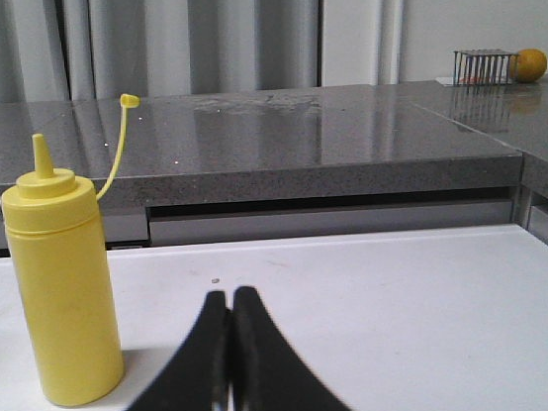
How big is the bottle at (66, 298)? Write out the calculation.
True span ≈ 20.1 cm
Edge pixels: (36, 134), (85, 403)
Span in pixels = sqrt((85 - 36)^2 + (403 - 134)^2) = 273 px
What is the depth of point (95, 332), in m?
0.355
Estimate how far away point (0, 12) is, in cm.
113.3
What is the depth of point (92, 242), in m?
0.338
